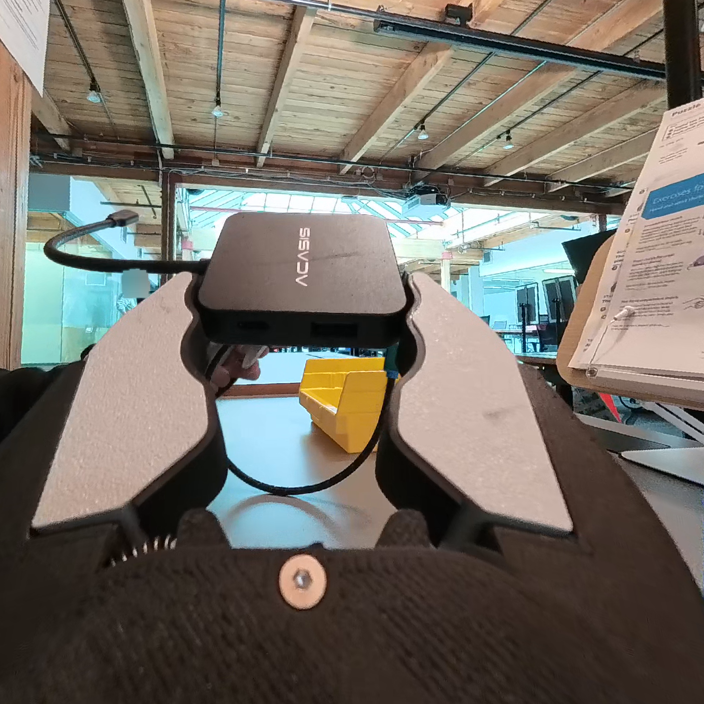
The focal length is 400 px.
### distance camera the spot at pixel (148,443)
Reply in plain English.
The spot at pixel (148,443) sits about 7 centimeters away.

### distance camera the spot at pixel (600,0)
Reply in plain English.
The spot at pixel (600,0) sits about 311 centimeters away.

### distance camera the spot at pixel (252,6)
Reply in plain English.
The spot at pixel (252,6) sits about 281 centimeters away.

